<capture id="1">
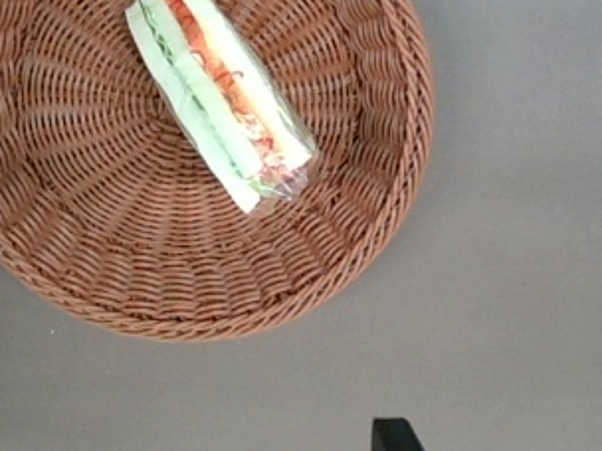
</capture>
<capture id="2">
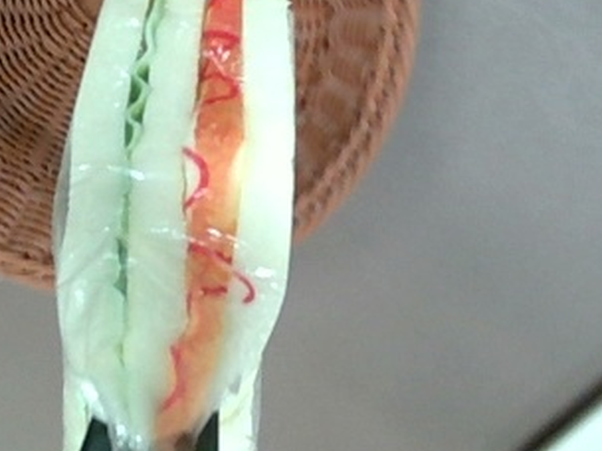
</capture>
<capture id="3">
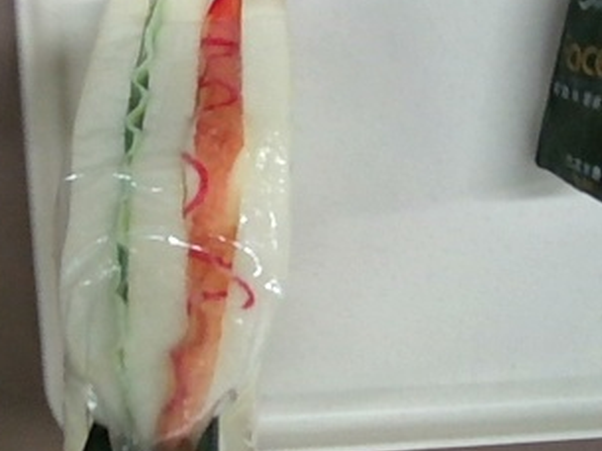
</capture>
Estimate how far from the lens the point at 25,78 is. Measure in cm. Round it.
That's 24cm.
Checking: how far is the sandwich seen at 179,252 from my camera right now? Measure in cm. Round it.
I'd say 17cm.
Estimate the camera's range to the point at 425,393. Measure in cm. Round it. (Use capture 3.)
Somewhere near 30cm.
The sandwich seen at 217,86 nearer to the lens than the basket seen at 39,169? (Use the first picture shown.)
Yes
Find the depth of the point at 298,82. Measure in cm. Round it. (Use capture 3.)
25cm.
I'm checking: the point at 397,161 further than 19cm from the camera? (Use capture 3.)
Yes
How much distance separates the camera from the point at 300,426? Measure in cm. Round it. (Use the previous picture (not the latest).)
Close to 50cm.
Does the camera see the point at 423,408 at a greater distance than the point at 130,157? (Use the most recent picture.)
Yes
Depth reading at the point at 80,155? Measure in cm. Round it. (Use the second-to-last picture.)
Roughly 18cm.
